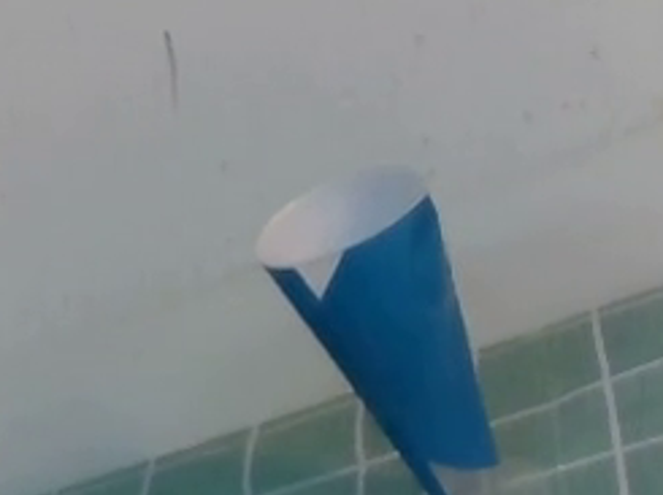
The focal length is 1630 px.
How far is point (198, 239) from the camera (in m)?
0.606
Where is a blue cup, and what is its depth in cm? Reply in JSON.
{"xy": [353, 252], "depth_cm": 46.8}
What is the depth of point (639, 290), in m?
0.601
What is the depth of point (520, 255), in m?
0.597
